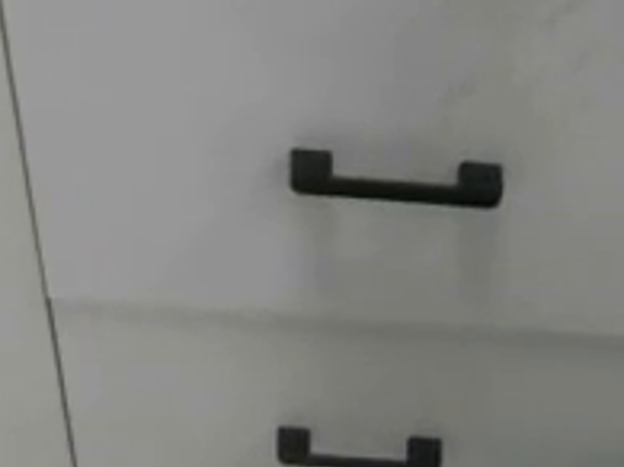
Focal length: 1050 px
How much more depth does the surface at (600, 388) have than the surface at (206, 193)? 84 mm
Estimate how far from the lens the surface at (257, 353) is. 607 mm
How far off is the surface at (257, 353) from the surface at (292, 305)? 45 mm
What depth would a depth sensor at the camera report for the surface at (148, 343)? 604 mm
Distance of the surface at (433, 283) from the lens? 565 mm
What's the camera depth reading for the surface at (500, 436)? 648 mm
